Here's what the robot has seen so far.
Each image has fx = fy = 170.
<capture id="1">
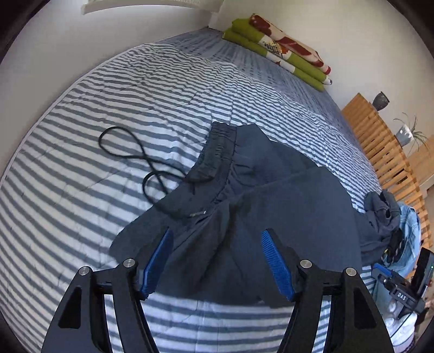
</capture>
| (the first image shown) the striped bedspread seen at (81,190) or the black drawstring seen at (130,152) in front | the striped bedspread |
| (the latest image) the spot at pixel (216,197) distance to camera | 8.8 inches |
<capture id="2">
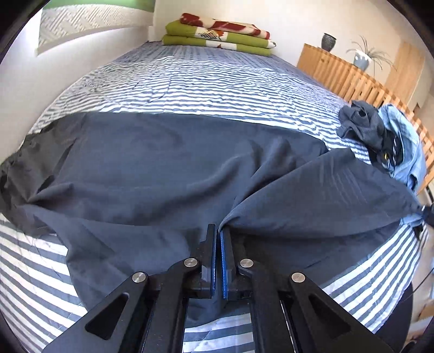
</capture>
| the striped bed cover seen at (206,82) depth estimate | 15.5 inches |
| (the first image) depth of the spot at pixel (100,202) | 6.6 inches |
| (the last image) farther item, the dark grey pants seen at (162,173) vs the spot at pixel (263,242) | the dark grey pants seen at (162,173) |
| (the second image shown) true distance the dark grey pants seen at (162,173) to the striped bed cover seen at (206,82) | 13.2 inches |
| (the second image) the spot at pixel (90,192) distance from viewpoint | 5.7 inches |
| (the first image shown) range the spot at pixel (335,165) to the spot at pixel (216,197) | 15.7 inches |
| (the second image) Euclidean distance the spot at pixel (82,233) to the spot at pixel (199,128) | 8.1 inches |
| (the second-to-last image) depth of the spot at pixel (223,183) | 9.4 inches |
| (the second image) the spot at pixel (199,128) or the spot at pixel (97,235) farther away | the spot at pixel (199,128) |
